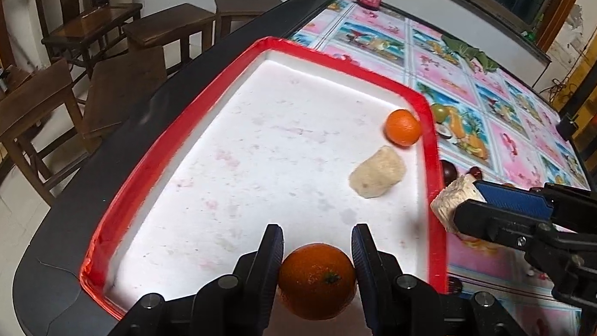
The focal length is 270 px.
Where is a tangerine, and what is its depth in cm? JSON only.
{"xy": [316, 280], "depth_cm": 9.7}
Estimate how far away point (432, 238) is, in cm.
17.9
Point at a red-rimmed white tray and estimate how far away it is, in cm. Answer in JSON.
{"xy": [270, 142], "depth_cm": 21.7}
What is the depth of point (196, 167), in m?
0.184
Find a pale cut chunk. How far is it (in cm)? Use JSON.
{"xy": [381, 171], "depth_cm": 18.1}
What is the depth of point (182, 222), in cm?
15.5
